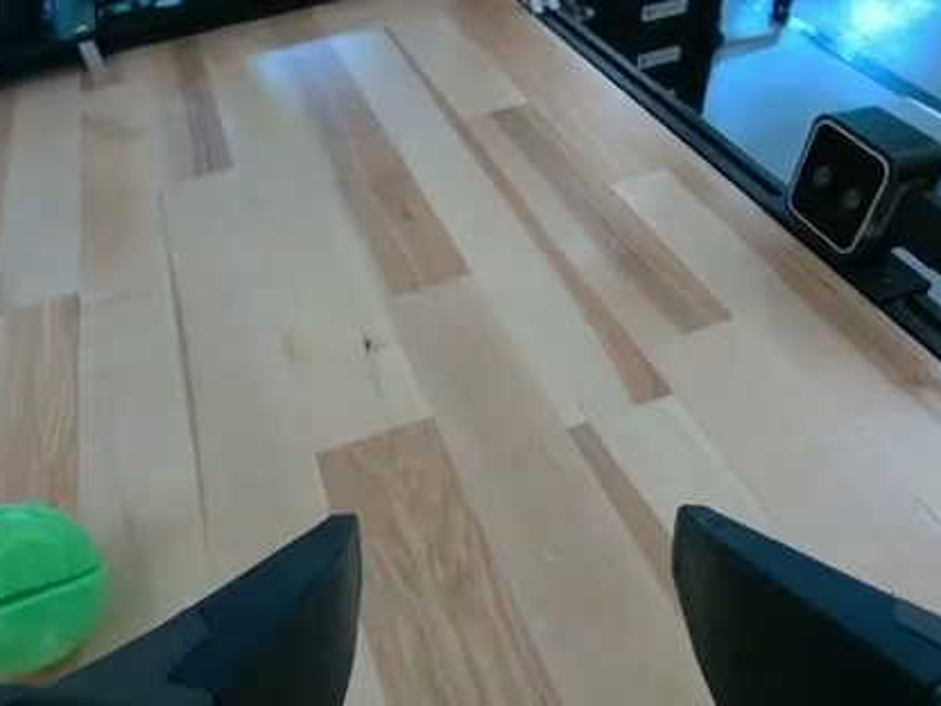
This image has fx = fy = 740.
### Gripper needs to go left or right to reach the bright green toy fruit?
left

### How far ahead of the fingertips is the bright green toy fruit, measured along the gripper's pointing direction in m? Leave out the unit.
0.079

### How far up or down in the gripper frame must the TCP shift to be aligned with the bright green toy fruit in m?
down: 0.059

